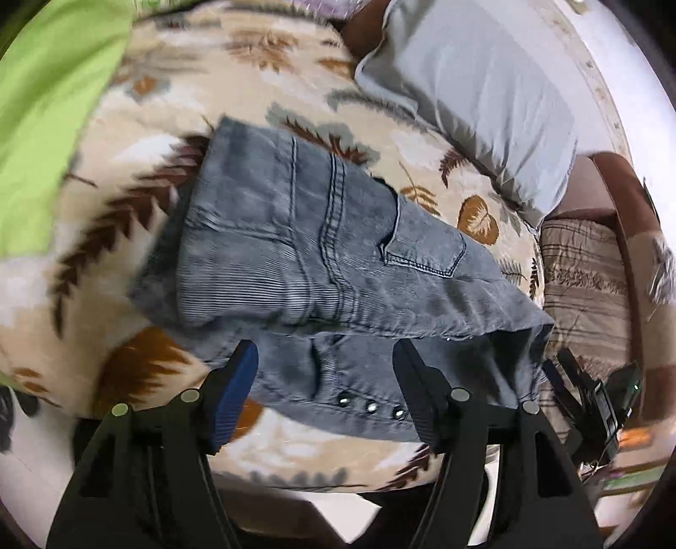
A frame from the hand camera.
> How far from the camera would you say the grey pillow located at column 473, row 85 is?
331 millimeters.
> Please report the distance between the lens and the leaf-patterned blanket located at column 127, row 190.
168 millimeters.
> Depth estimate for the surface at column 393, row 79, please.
342 millimeters.
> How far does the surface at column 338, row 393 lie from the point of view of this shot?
189 millimeters.
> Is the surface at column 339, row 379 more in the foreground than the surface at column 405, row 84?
Yes.
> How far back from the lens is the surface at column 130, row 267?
161 millimeters.
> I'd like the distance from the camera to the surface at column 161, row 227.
178 millimeters.
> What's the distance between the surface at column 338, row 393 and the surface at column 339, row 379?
11 millimeters.
